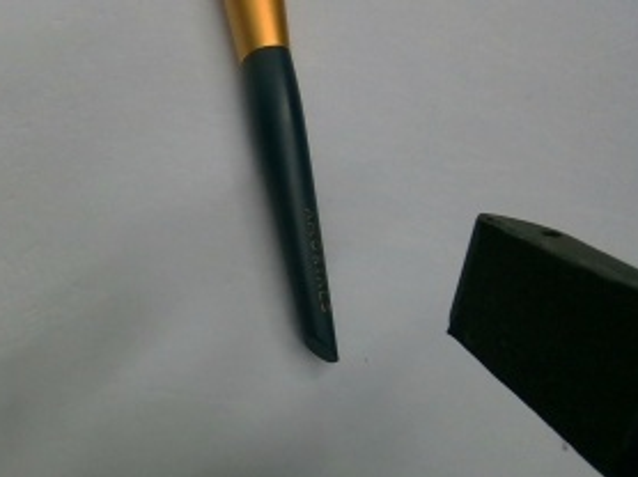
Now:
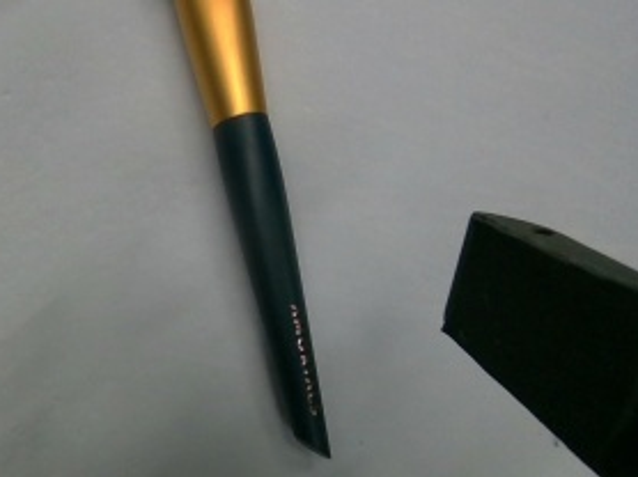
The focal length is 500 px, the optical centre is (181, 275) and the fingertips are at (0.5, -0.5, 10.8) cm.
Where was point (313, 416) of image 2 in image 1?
[322, 312]
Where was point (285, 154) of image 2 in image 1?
[305, 94]
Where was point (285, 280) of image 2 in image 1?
[301, 185]
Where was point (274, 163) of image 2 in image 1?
[295, 96]
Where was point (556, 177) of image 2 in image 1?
[541, 148]
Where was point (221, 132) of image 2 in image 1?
[248, 65]
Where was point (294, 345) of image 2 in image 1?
[308, 245]
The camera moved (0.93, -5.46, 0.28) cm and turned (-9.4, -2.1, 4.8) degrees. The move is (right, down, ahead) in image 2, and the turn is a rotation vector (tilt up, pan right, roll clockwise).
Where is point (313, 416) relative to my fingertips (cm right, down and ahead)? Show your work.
In image 1: (322, 312)
Lens distortion: small
Without the rotation = (322, 312) rotated by (9.4, 2.1, -4.8) degrees = (342, 217)
Disparity in y = 217 − 416 = -199 px
Pixels from centre = 217 − 275 = -58 px
Depth = (focal length × move down − pixels from centre × move ahead) ÷ disparity = (500 × (-5.46) − (-58) × 0.28) ÷ (-199) = (-2730 − (-16.24)) ÷ (-199) = -2713.76 ÷ (-199) = 13.6 cm
Right of the camera = (x − centre x) × depth ÷ focal length = (313 − 181) × 13.6 ÷ 500 = 3.6 cm
Down from the camera = (y − centre y) × depth ÷ focal length = (416 − 275) × 13.6 ÷ 500 = 3.8 cm
Offset = (right, down, depth) − fingertips = (3.6, 3.8, 13.6) − (0.5, -0.5, 10.8) = (3.1, 4.3, 2.8) cm
Between the fingers? no
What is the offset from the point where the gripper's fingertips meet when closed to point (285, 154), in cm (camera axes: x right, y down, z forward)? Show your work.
In image 1: (305, 94)
Lens distortion: small
Without the rotation = (305, 94) rotated by (9.4, 2.1, -4.8) degrees = (315, -20)
Disparity in y = -20 − 154 = -174 px
Pixels from centre = -20 − 275 = -295 px
Depth = (focal length × move down − pixels from centre × move ahead) ÷ disparity = (500 × (-5.46) − (-295) × 0.28) ÷ (-174) = (-2730 − (-82.6)) ÷ (-174) = -2647.4 ÷ (-174) = 15.2 cm
Right of the camera = (x − centre x) × depth ÷ focal length = (285 − 181) × 15.2 ÷ 500 = 3.2 cm
Down from the camera = (y − centre y) × depth ÷ focal length = (154 − 275) × 15.2 ÷ 500 = -3.7 cm
Offset = (right, down, depth) − fingertips = (3.2, -3.7, 15.2) − (0.5, -0.5, 10.8) = (2.7, -3.2, 4.4) cm
Between the fingers? no
